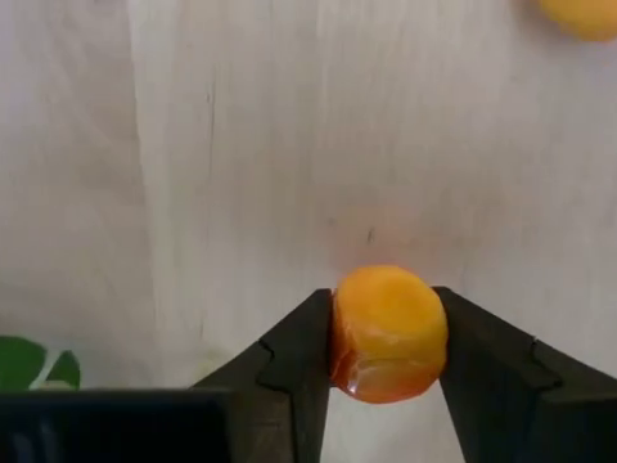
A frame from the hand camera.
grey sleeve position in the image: no grey sleeve in this image
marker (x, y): marker not visible
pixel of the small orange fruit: 390,331
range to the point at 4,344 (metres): 0.132
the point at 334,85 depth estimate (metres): 0.102
